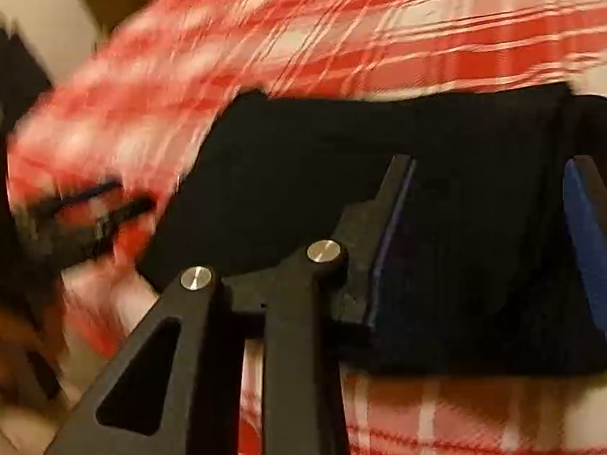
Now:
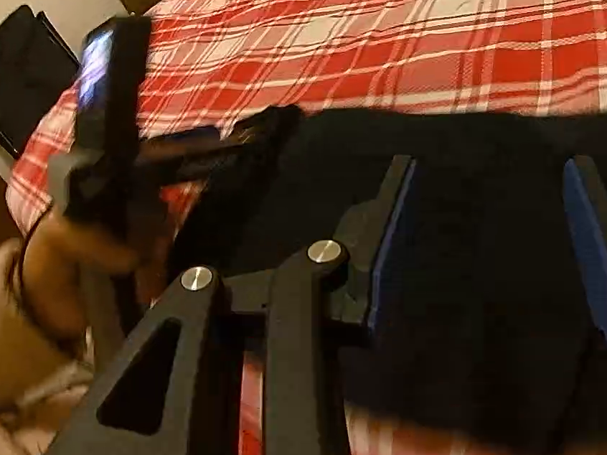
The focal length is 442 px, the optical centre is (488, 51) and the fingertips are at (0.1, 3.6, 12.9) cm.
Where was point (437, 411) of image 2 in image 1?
[415, 366]
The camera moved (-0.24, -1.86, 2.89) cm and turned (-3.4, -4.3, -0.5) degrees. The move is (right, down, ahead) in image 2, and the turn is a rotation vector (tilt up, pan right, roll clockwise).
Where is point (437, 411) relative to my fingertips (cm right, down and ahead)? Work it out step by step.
Match in image 1: (415, 366)
Lens distortion: too large to triangulate
Depth by eye ≈ 12.5 cm
Right of the camera ≈ -1.9 cm
Down from the camera ≈ 13.7 cm
Offset = (right, down, depth) − fingertips = (-1.9, 13.7, 12.5) − (0.1, 3.6, 12.9) = (-2.0, 10.1, -0.4) cm
Between the fingers? no
